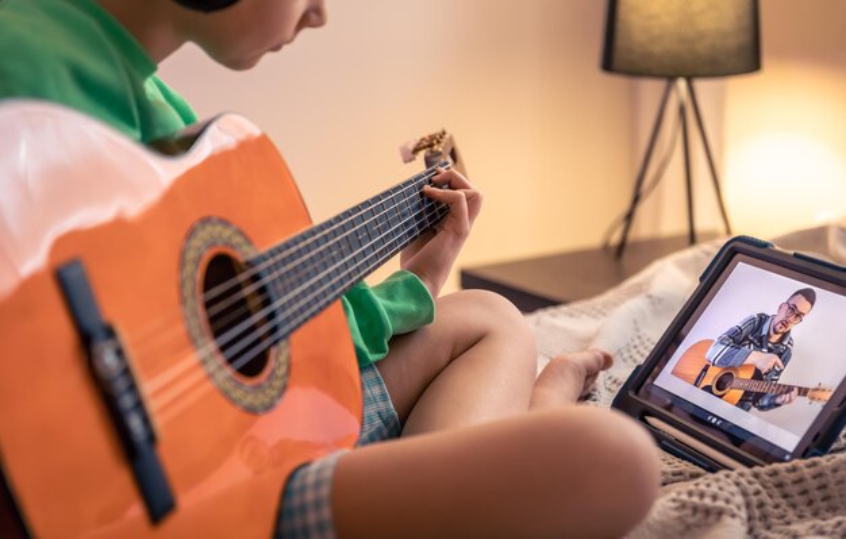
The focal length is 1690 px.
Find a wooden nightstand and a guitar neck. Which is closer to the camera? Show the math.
Wooden nightstand: pixel (566, 273), depth ≈ 233.5 cm
Guitar neck: pixel (343, 250), depth ≈ 134.5 cm
Compare the depths: 134.5 < 233.5
Closer: guitar neck
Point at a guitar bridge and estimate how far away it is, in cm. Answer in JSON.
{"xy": [116, 391], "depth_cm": 107.5}
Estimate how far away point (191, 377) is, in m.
1.139
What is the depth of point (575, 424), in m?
1.193
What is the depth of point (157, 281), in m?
1.141
